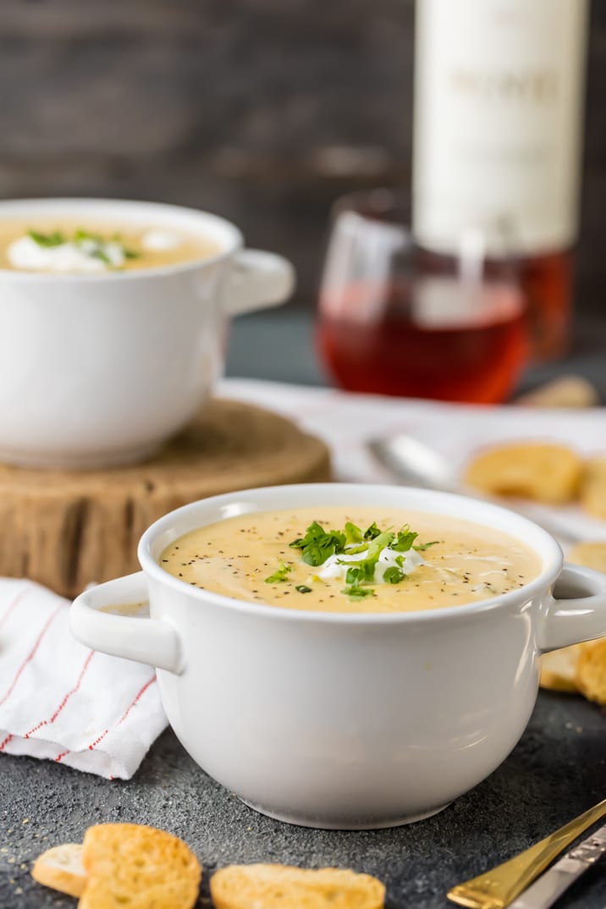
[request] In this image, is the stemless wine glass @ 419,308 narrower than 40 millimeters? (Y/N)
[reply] N
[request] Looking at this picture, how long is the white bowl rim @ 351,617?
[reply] 126 millimeters
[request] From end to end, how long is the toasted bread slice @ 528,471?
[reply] 48 millimeters
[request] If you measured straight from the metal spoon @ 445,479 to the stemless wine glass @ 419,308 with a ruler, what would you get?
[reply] 115 millimeters
